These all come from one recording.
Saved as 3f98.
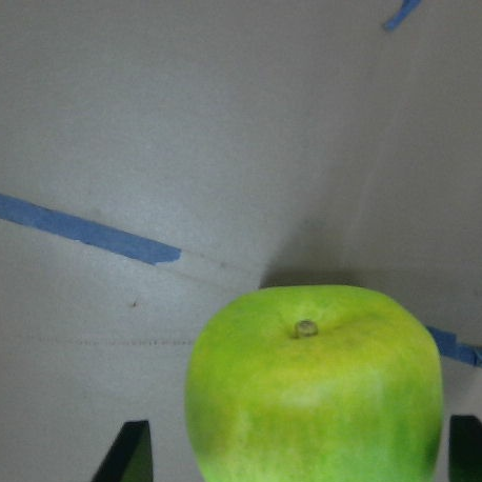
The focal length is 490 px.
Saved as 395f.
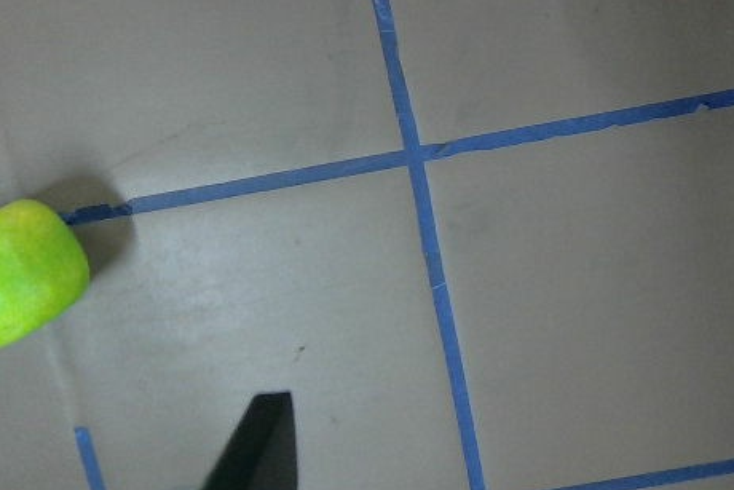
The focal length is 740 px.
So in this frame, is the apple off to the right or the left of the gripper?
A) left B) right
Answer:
A) left
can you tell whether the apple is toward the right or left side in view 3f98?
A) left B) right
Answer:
B) right
